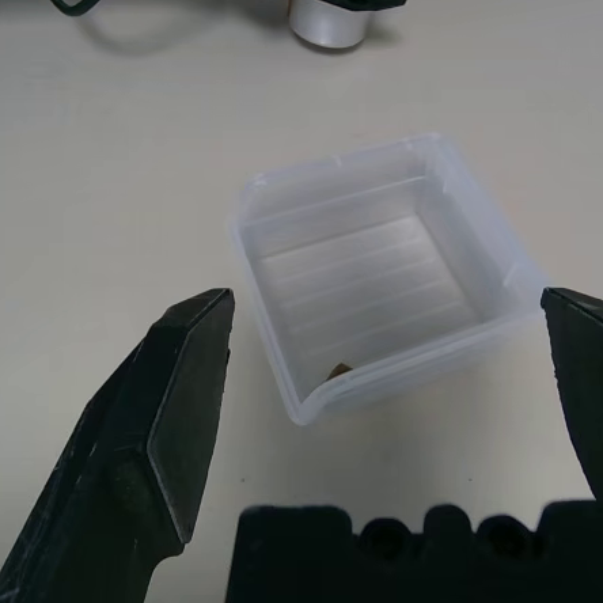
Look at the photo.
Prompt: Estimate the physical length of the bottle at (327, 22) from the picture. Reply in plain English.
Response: Approximately 4.9 cm.

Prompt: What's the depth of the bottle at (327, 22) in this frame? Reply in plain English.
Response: It's about 32.1 cm away.

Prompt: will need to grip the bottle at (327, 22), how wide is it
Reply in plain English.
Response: Roughly 2.5 cm.

